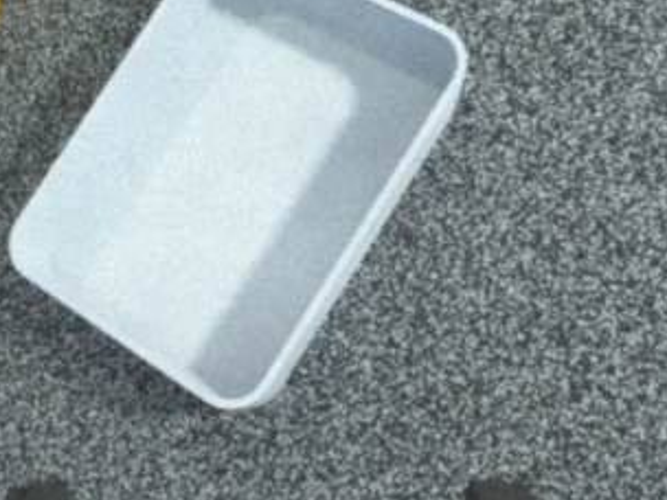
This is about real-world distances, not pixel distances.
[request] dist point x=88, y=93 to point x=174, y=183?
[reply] 3 in.
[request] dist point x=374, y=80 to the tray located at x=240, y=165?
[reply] 3 in.
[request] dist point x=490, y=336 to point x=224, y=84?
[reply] 6 in.
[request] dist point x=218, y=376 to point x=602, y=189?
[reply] 7 in.
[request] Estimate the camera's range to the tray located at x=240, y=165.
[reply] 14 in.
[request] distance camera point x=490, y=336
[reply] 13 in.
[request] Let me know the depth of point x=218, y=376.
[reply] 13 in.
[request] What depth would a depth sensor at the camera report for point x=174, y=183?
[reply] 14 in.
